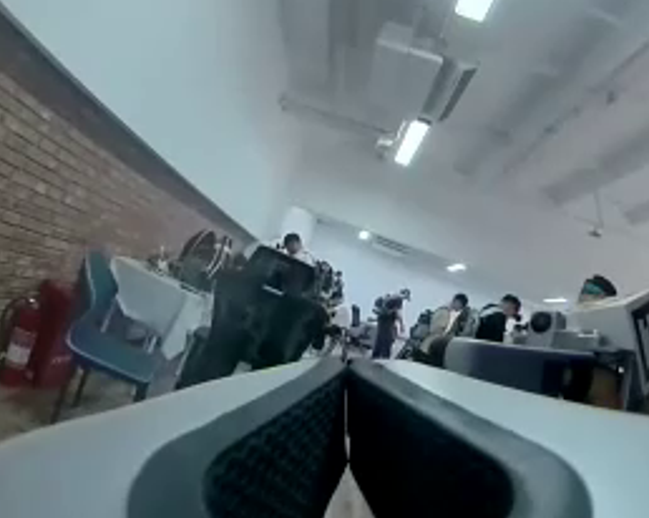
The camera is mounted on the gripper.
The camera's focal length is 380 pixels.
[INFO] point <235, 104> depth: 298 cm
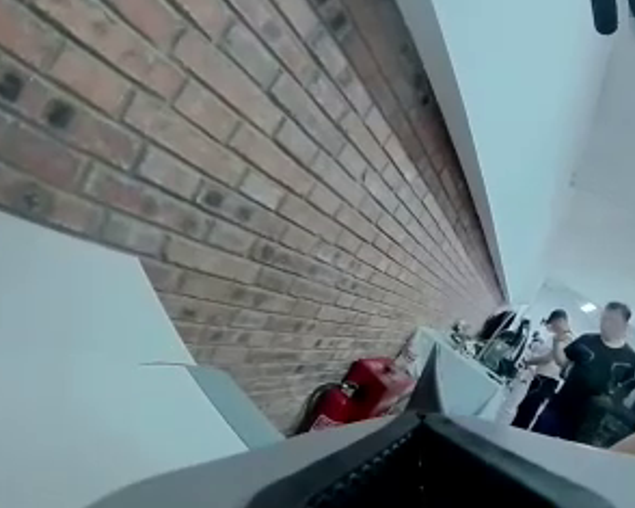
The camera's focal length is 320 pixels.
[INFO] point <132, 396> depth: 33 cm
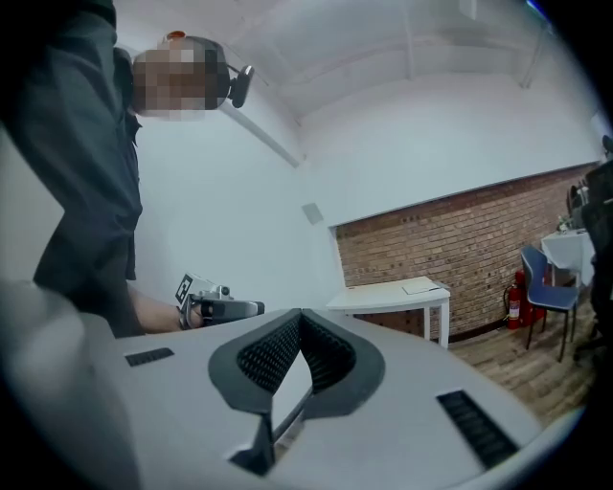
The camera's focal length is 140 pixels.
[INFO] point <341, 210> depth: 144 cm
